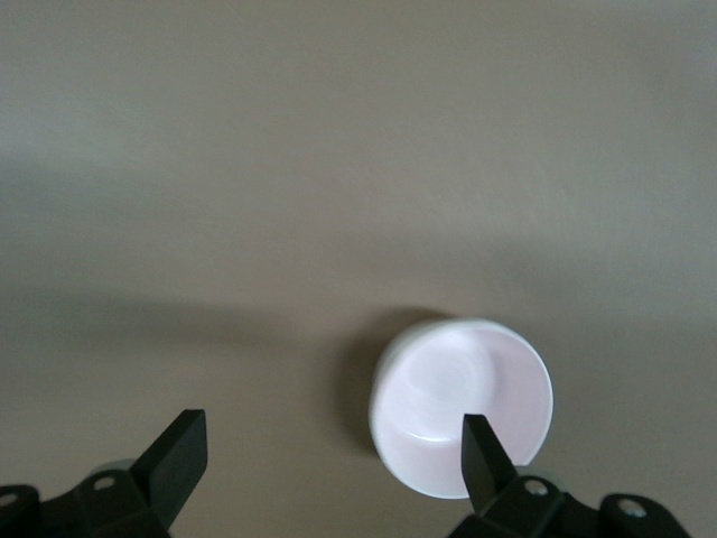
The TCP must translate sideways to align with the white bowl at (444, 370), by six centimetres to the right.
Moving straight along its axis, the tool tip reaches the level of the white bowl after twelve centimetres.
